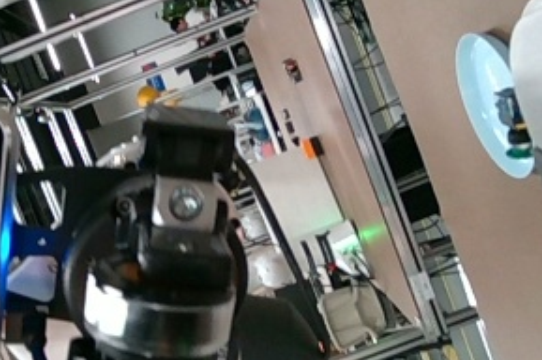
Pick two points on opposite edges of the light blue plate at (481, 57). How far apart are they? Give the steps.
Actual size: about 18.2 cm
Edges: (475, 34), (507, 173)
Size in pixels = sqrt((507 - 475)^2 + (173 - 34)^2) = 143 px
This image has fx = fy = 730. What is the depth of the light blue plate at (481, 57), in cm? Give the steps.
Depth = focal length * actual size / size in pixels = 730 * 18.2 / 143 = 92.9 cm
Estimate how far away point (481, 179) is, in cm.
106.8
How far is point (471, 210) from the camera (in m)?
1.18
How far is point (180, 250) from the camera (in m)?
0.16
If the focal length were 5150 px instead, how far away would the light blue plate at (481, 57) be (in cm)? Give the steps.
Depth = focal length * actual size / size in pixels = 5150 * 18.2 / 143 = 655.5 cm
